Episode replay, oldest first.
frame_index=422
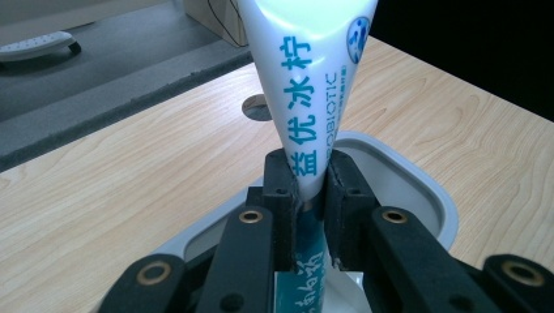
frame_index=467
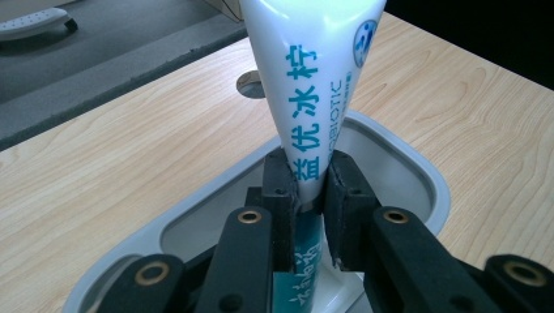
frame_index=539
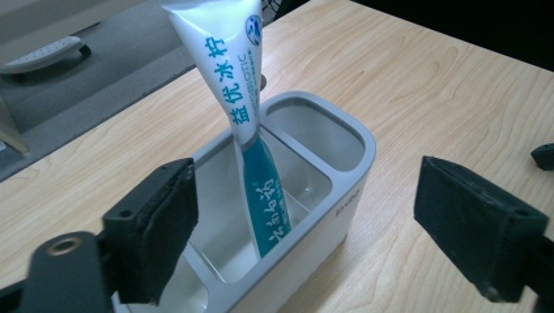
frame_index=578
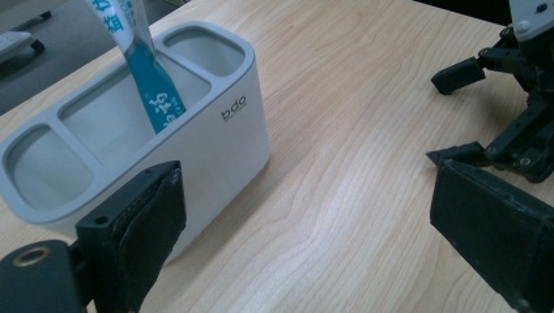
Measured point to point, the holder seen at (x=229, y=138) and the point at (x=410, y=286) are 16 cm apart.
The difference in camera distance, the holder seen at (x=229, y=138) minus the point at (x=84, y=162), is 5 cm.
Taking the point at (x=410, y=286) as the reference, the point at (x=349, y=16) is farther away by 18 cm.
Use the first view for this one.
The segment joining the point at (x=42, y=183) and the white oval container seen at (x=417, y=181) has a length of 31 cm.
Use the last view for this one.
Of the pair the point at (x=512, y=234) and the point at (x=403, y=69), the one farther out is the point at (x=403, y=69).
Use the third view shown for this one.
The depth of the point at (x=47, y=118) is 126 cm.
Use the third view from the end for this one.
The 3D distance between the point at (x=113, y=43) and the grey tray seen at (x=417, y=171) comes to 160 cm.
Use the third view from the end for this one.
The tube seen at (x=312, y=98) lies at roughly 7 cm from the camera.
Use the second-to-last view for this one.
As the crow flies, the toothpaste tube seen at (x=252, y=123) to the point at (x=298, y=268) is 9 cm.
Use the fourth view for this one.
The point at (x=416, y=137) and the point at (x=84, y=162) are 26 cm apart.
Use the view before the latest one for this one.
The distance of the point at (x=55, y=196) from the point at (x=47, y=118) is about 128 cm.
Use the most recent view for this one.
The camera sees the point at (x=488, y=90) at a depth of 28 cm.
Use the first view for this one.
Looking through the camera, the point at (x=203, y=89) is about 36 cm away.
